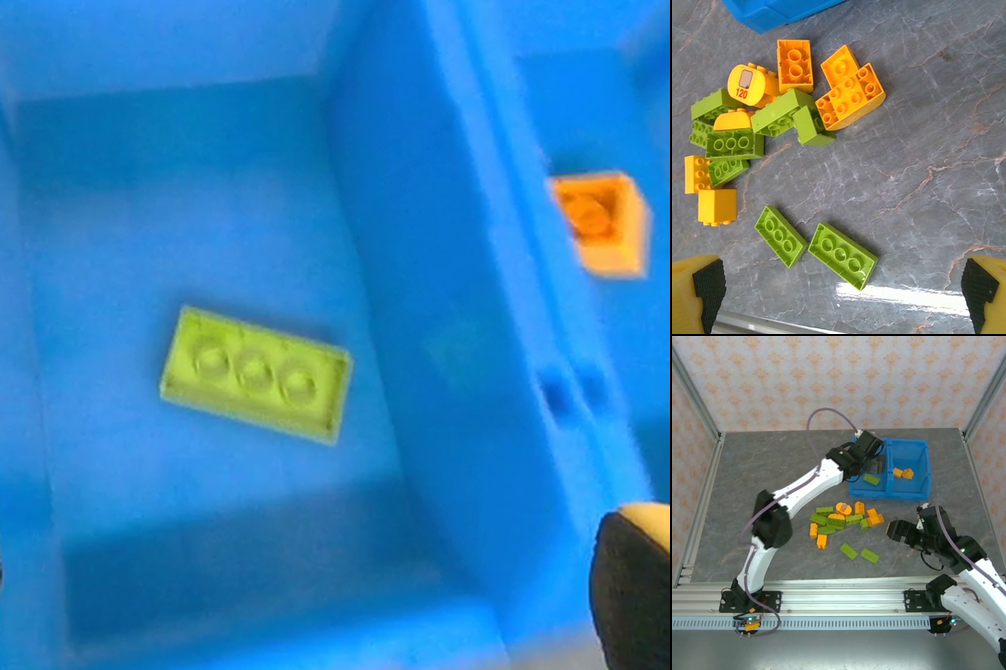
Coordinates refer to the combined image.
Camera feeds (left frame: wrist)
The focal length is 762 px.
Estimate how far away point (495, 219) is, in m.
0.197
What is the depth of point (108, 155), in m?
0.302
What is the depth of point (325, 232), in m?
0.307
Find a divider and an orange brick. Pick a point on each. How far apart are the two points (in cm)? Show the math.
Divider: at (479, 176), depth: about 20.0 cm
Orange brick: at (603, 219), depth: about 30.6 cm
Gap in the image plane: about 7.7 cm
Depth gap = 30.6 - 20.0 = 10.6 cm
Distance = sqrt(gap in the image plane^2 + depth gap^2) = sqrt(7.7^2 + 10.6^2) = 13.1 cm
